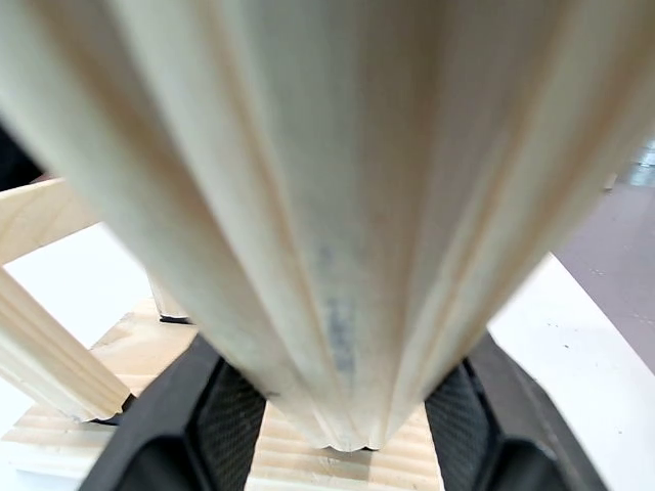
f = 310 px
Please verify whether the lens is less than 92 millimetres from the spot at 594,139. Return a boolean.
Answer:
True
From where this photo was taken, how far away is the spot at 160,376?
Answer:
Approx. 62 millimetres
The spot at 361,358: how much farther than the spot at 267,106?
Answer:
Approx. 25 millimetres
